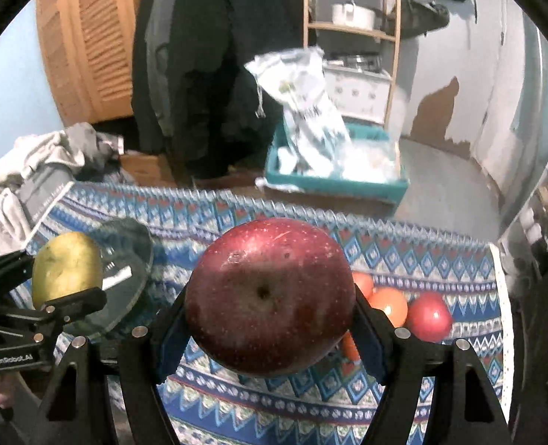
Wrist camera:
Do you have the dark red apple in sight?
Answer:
Yes
